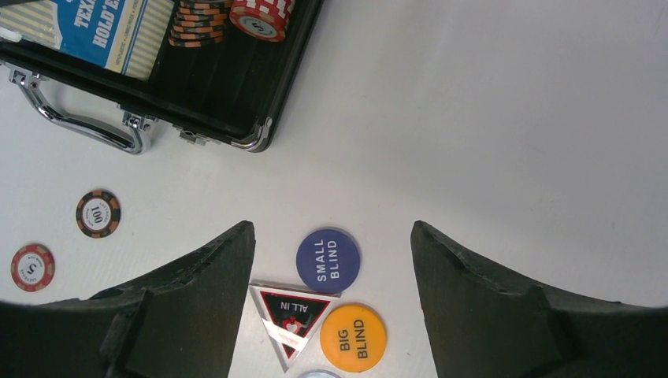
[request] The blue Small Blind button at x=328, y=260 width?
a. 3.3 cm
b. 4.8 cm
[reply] b
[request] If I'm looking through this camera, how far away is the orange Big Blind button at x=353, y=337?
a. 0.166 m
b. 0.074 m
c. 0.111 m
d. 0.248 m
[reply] d
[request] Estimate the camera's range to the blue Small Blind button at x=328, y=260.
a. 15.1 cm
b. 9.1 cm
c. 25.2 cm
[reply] c
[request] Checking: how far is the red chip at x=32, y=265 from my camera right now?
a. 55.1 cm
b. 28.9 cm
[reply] b
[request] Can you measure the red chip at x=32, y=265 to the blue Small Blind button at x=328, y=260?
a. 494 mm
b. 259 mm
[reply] b
